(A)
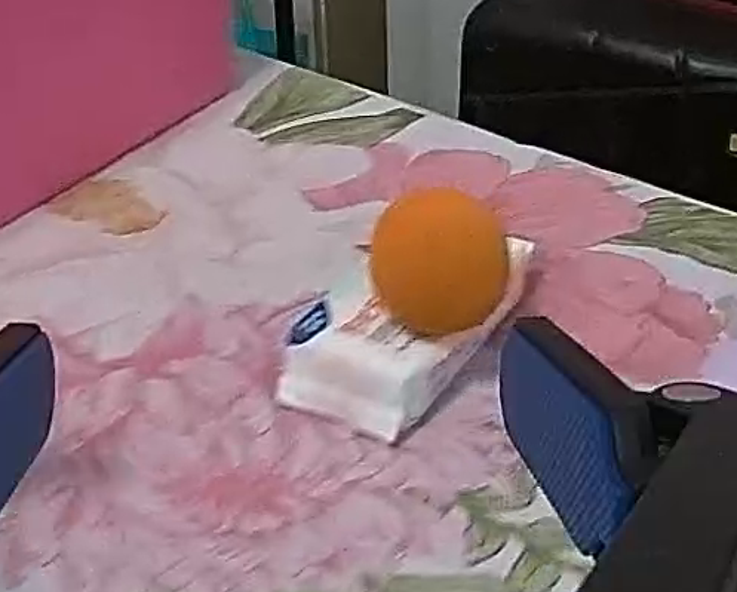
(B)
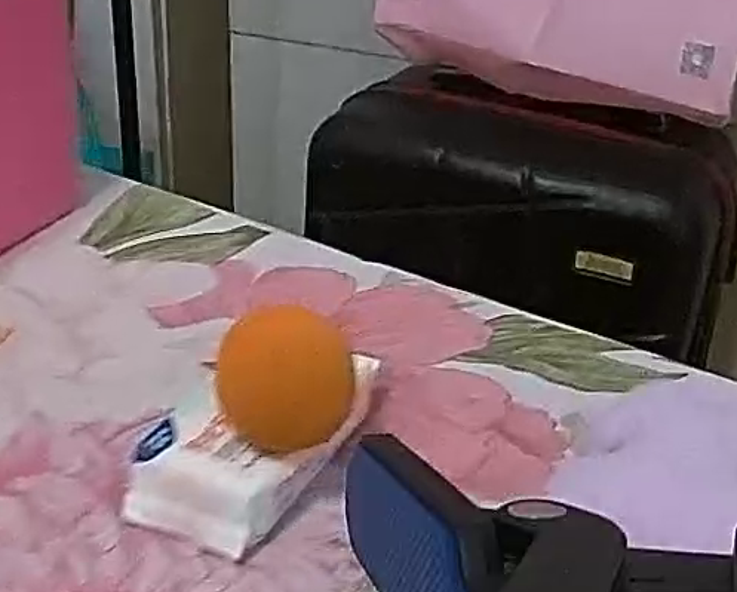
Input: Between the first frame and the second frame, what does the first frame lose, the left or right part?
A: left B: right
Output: B
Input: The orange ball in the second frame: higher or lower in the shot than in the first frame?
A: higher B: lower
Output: B
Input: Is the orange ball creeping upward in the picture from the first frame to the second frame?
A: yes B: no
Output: B
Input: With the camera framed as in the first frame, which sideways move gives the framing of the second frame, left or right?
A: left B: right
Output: B
